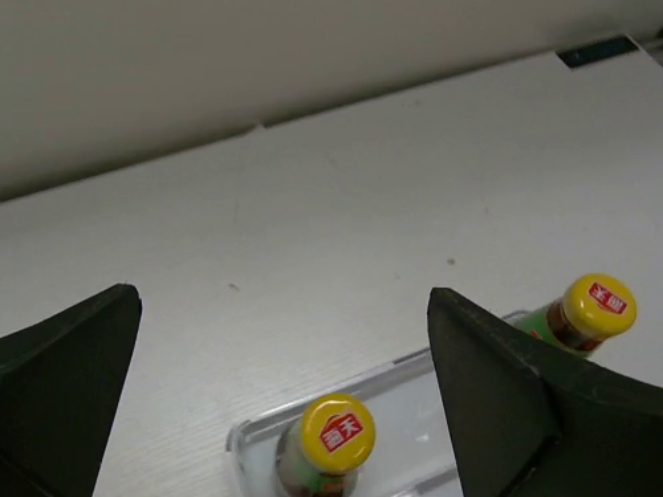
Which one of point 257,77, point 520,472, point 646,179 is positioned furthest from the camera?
point 646,179

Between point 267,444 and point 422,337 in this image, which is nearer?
point 267,444

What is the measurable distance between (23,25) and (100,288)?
0.223m

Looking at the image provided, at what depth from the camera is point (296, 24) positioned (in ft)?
1.564

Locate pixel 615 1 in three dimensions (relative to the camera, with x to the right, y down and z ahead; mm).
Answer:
(340, -295, 634)

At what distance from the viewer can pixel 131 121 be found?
0.493 metres

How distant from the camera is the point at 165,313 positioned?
452 millimetres

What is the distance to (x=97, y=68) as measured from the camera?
42.9 centimetres

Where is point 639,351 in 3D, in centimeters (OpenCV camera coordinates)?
(26.9, 9.0, 47.1)

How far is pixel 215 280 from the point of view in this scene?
0.472m

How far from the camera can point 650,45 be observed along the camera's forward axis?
714mm

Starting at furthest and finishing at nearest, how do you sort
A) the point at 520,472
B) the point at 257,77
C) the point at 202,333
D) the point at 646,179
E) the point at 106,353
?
the point at 646,179
the point at 257,77
the point at 202,333
the point at 106,353
the point at 520,472

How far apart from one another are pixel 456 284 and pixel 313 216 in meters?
0.150

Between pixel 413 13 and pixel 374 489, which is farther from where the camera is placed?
pixel 413 13

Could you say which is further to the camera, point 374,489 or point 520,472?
point 374,489

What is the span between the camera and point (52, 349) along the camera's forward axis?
0.099 meters

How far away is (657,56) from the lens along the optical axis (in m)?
0.703

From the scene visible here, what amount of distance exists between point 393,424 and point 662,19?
65.1cm

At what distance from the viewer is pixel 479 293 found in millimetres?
487

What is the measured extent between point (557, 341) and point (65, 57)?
1.367 feet

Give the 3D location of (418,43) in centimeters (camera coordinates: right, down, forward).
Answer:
(9.3, -22.1, 56.0)

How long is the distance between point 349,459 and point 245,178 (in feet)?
1.185

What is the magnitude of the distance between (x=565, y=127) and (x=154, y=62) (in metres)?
0.446
